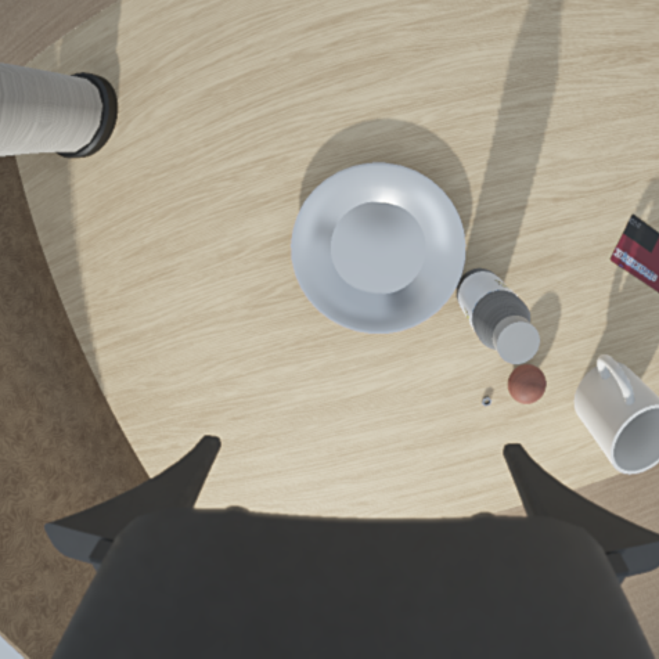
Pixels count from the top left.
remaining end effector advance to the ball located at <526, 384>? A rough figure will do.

The ball located at <526, 384> is 26 cm ahead.

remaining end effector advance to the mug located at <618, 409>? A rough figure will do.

The mug located at <618, 409> is 21 cm ahead.

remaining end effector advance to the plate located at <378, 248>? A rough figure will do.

The plate located at <378, 248> is 30 cm ahead.

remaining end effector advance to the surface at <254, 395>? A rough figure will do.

The surface at <254, 395> is 30 cm ahead.

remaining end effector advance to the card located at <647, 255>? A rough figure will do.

The card located at <647, 255> is 29 cm ahead.

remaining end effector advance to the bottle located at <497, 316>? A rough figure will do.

The bottle located at <497, 316> is 19 cm ahead.

